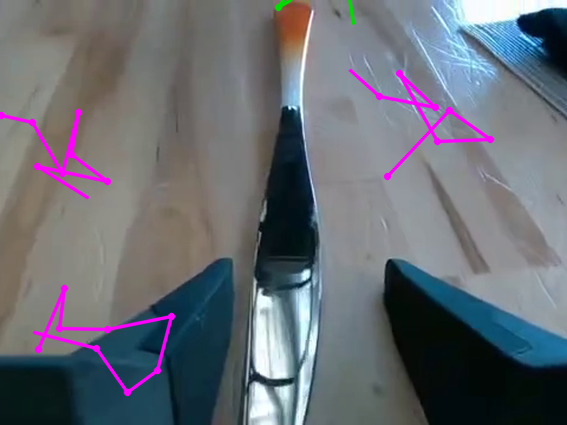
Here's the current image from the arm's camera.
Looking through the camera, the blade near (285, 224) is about 117 mm away.
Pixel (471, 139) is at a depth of 151 mm.
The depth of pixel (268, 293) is 105 mm.
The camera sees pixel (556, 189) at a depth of 134 mm.
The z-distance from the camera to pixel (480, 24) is 205 mm.
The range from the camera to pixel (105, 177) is 141 mm.
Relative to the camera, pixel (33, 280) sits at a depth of 116 mm.
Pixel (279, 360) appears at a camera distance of 95 mm.
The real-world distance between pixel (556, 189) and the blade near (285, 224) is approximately 98 mm.
